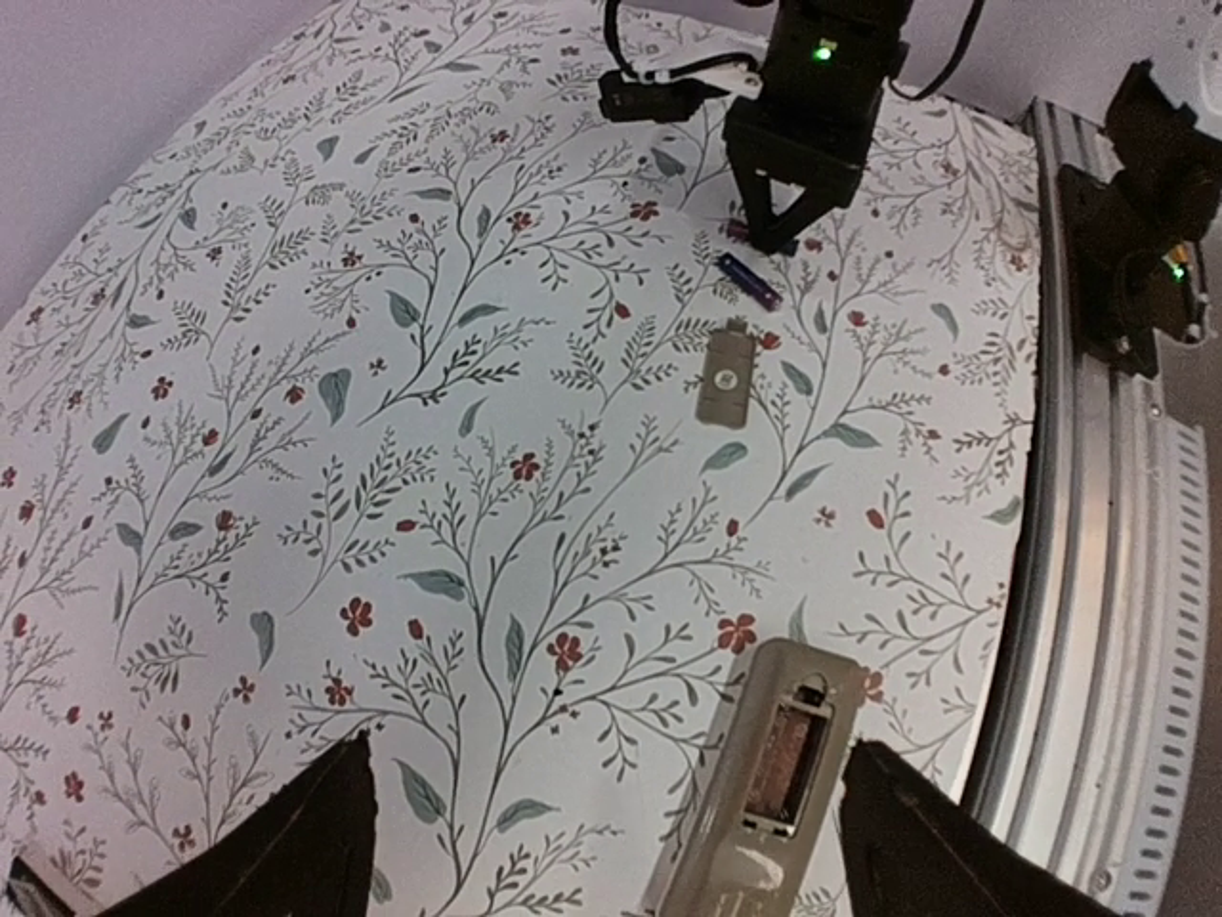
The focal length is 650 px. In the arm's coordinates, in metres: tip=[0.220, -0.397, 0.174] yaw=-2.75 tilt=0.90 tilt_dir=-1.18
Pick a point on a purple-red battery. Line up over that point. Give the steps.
Purple-red battery: at (749, 281)
Spot straight below the gripper: (610, 761)
Gap right in the image ≈ 0.076 m
Gap up in the image ≈ 0.238 m
Image right, in the arm's axes = (cos(yaw), sin(yaw)) = (cos(-2.75), sin(-2.75)) = (-0.924, -0.382)
Image up, in the arm's axes = (-sin(yaw), cos(yaw)) = (0.382, -0.924)
Move = gap right × image right + gap up × image up = 0.076 × (-0.924, -0.382) + 0.238 × (0.382, -0.924) = (0.021, -0.249) m
Goal = tip + move = (0.220, -0.397) + (0.021, -0.249) = (0.241, -0.646) m
Distance to move = √(0.021² + (-0.249)²) = 0.250 m
Lined up before moving (within 0.02 m)? 0.250 ≥ 0.02, so no
